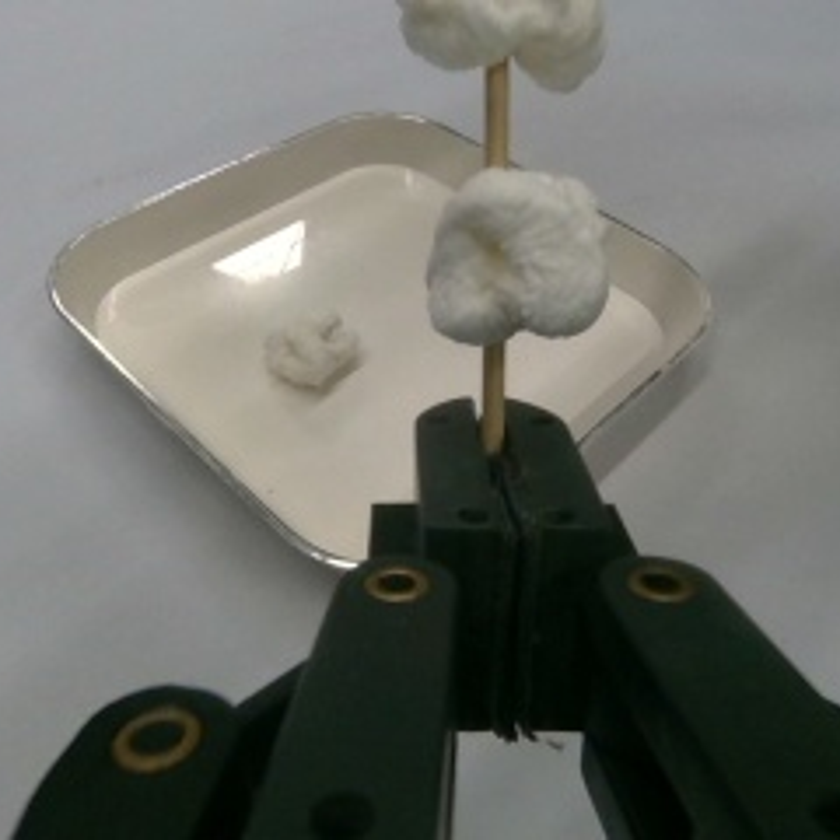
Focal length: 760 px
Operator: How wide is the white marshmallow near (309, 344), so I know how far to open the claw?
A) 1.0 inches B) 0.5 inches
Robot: A
